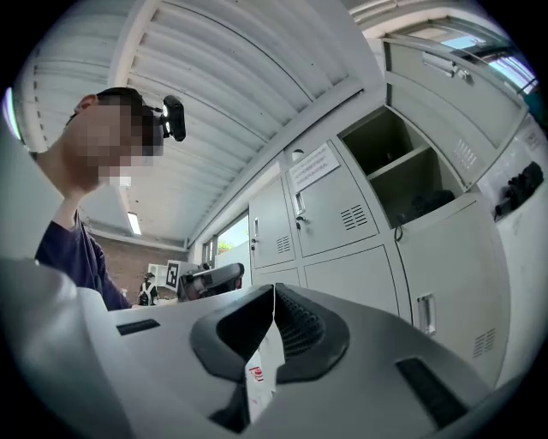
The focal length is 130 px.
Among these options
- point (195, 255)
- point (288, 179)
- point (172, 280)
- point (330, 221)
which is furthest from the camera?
point (195, 255)

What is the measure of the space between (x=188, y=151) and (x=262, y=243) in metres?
1.63

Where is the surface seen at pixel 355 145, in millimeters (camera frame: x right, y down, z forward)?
(368, -336, 488)

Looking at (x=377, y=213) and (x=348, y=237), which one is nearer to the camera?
(x=377, y=213)

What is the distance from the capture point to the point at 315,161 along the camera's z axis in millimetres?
502

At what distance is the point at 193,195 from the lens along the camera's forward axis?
7.082 ft

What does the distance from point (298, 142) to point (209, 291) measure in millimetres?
1507

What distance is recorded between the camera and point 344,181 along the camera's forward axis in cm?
39.5

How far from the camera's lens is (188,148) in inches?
53.08

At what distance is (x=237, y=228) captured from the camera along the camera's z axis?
2.43 metres

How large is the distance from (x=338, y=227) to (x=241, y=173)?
1754 mm

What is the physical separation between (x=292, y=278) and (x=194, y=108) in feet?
5.54

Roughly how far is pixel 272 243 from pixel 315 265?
9.00 inches

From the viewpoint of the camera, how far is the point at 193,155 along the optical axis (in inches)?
57.34

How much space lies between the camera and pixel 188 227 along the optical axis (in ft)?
10.54

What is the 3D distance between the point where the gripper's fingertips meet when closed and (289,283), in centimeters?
40.5

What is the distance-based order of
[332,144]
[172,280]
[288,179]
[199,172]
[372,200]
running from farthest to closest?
[199,172] → [288,179] → [332,144] → [372,200] → [172,280]

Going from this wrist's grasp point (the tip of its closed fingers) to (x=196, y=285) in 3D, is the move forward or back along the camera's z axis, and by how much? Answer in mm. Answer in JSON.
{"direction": "forward", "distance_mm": 112}

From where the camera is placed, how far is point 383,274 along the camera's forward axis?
0.840ft

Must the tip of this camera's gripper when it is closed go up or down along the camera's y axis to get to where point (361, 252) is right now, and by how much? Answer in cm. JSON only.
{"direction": "down", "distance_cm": 3.9}

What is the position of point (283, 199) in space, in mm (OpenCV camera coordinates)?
(40, -90, 591)

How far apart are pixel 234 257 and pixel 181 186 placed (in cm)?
156.3

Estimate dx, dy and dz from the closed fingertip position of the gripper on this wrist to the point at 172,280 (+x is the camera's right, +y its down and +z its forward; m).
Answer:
(-0.213, 0.080, 0.113)

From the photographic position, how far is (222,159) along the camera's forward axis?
64.02 inches

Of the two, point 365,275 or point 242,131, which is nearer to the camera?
point 365,275

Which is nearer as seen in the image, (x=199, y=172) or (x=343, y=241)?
(x=343, y=241)

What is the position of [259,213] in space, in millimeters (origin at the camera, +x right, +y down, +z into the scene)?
(-89, -28, 713)
